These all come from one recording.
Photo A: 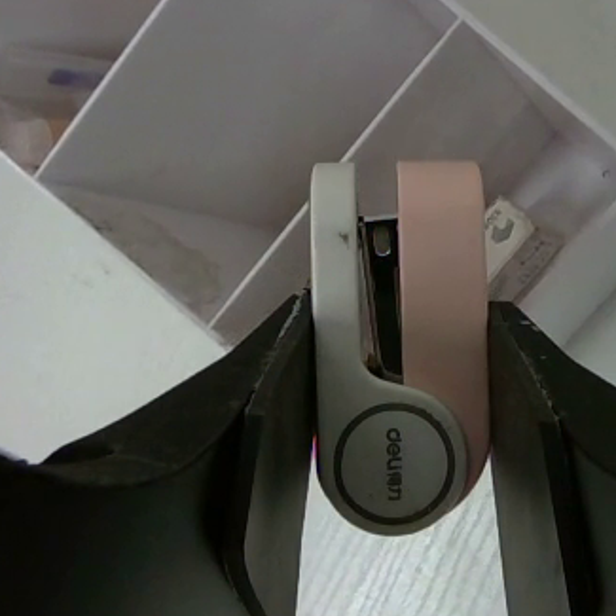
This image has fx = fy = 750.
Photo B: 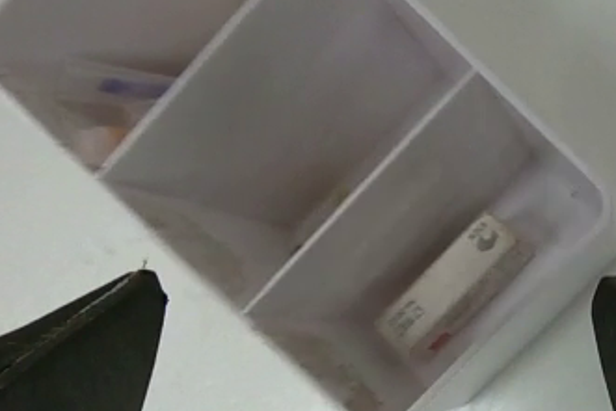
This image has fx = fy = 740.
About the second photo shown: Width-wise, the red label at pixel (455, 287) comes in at 0.022 m.
